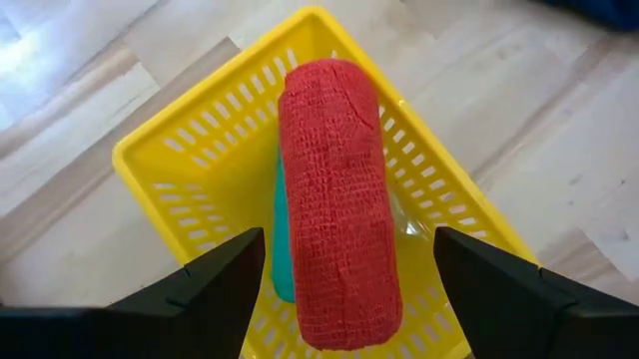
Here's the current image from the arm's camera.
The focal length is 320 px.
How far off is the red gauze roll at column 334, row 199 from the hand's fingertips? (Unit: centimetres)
Roughly 1.4 centimetres.
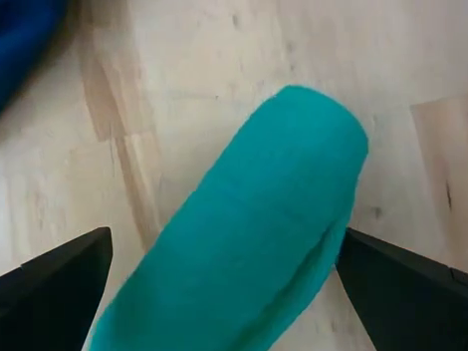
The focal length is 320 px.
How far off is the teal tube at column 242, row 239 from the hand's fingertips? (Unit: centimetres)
Roughly 1.5 centimetres.
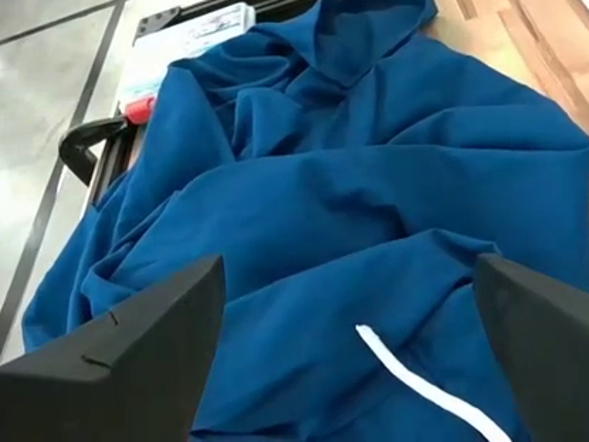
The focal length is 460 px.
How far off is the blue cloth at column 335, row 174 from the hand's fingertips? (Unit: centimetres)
Roughly 15.9 centimetres.
